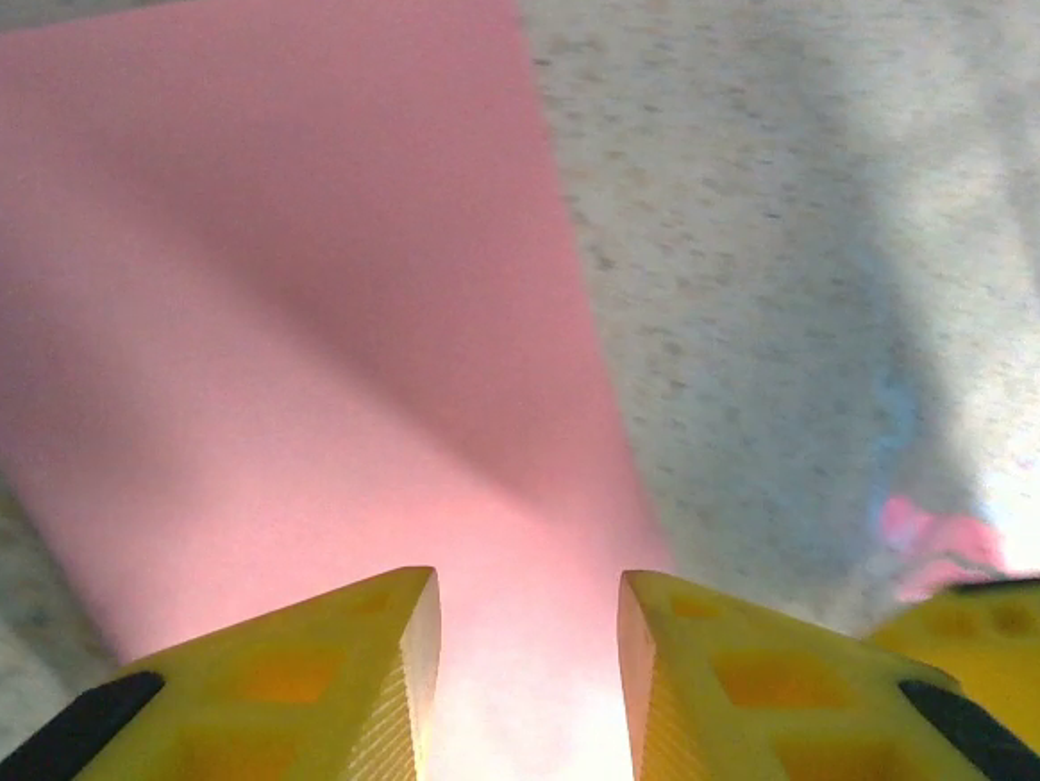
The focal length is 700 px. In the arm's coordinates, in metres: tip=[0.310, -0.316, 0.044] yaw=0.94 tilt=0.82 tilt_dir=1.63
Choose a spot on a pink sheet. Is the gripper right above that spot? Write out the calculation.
Pink sheet: pixel (274, 360)
Where the gripper would land: (400, 550)
Offset right in the image ≈ -0.023 m
Offset up in the image ≈ 0.033 m
Image right, in the arm's axes = (cos(yaw), sin(yaw)) = (cos(0.94), sin(0.94)) = (0.590, 0.808)
Image up, in the arm's axes = (-sin(yaw), cos(yaw)) = (-0.808, 0.590)
Move = offset right × image right + offset up × image up = -0.023 × (0.590, 0.808) + 0.033 × (-0.808, 0.590) = (-0.040, 0.001) m
Target = tip + move = (0.310, -0.316) + (-0.040, 0.001) = (0.270, -0.315) m
Length of the move = √((-0.040)² + 0.001²) = 0.040 m
Lined up (within 0.02 m)? 0.040 ≥ 0.02, so no
